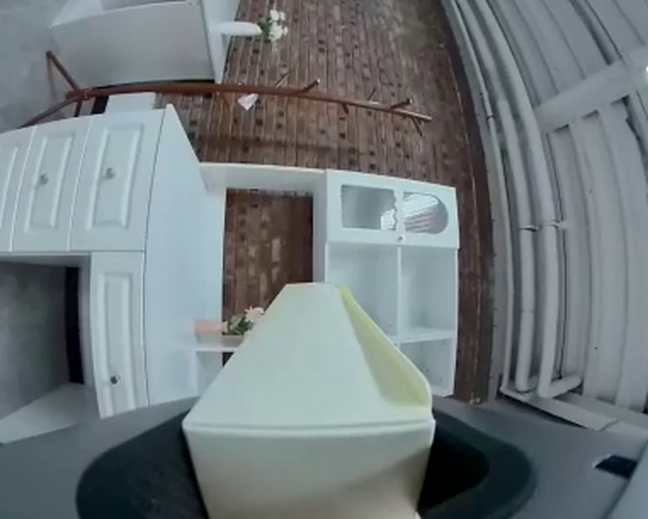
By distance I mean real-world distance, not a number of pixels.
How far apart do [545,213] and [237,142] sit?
175.4cm

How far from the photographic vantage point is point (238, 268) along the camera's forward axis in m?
1.216

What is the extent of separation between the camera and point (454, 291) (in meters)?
1.144

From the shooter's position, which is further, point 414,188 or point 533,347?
point 533,347

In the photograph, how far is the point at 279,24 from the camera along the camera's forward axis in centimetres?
103.4

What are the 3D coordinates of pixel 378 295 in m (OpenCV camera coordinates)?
(0.265, 0.173, 1.230)

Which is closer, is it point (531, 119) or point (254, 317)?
point (254, 317)

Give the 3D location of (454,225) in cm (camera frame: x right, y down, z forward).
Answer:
(62.4, -16.3, 115.6)

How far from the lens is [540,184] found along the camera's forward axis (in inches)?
48.13

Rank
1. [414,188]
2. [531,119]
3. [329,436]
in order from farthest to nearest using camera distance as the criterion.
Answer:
[531,119] > [414,188] > [329,436]

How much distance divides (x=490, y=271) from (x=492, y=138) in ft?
3.067

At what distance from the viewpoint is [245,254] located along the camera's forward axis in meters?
1.228

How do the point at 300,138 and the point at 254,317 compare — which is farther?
the point at 300,138

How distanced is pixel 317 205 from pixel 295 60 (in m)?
1.037

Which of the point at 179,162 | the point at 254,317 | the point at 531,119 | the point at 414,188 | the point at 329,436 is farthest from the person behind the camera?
the point at 531,119

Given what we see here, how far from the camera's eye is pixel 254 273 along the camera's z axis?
4.041 feet

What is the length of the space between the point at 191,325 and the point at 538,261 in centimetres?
186.9

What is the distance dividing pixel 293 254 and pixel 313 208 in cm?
25.2

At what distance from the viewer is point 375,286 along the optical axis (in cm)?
127.6

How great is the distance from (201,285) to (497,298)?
182.4 centimetres

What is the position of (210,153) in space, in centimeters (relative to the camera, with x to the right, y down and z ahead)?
(-59.4, -55.9, 122.7)

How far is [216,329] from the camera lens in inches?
36.39

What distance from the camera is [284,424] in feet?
0.224
